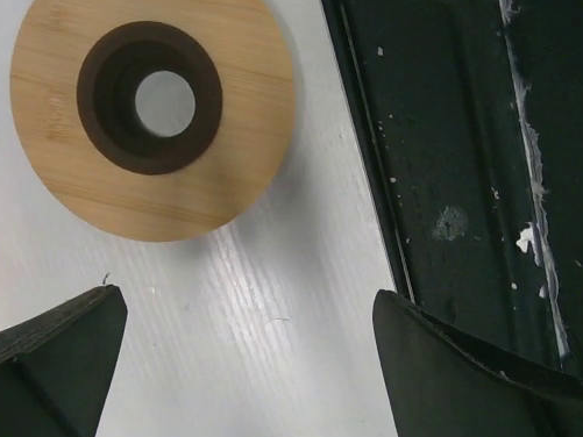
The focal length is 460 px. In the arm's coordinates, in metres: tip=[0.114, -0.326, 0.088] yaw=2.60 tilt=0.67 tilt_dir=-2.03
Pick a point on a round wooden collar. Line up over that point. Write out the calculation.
Round wooden collar: pixel (108, 24)
Spot straight below the gripper: (263, 243)
Error right in the picture ≈ -0.060 m
Error up in the picture ≈ 0.094 m
Picture right, in the arm's axes = (cos(yaw), sin(yaw)) = (cos(2.60), sin(2.60)) = (-0.857, 0.516)
Picture up, in the arm's axes = (-sin(yaw), cos(yaw)) = (-0.516, -0.857)
Move = error right × picture right + error up × picture up = -0.060 × (-0.857, 0.516) + 0.094 × (-0.516, -0.857) = (0.003, -0.112) m
Target = tip + move = (0.114, -0.326) + (0.003, -0.112) = (0.117, -0.438) m
Length of the move = √(0.003² + (-0.112)²) = 0.112 m
Already lined up (within 0.02 m)? 0.112 ≥ 0.02, so no
